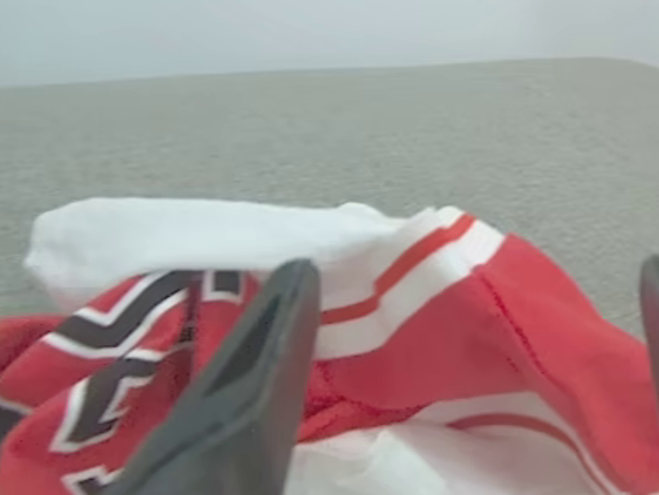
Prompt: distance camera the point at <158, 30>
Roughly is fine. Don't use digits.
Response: Fifty-eight centimetres.

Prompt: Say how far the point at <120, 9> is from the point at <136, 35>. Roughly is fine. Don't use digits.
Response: Two centimetres.

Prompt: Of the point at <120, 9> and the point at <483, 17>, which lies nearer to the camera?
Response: The point at <120, 9>.

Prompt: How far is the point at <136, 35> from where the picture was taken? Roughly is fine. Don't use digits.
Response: Fifty-eight centimetres.

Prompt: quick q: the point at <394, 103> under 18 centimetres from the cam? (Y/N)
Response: N.

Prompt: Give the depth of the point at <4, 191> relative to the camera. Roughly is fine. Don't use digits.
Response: Thirty-one centimetres.

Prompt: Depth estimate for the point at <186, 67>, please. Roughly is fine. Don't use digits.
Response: Sixty-one centimetres.

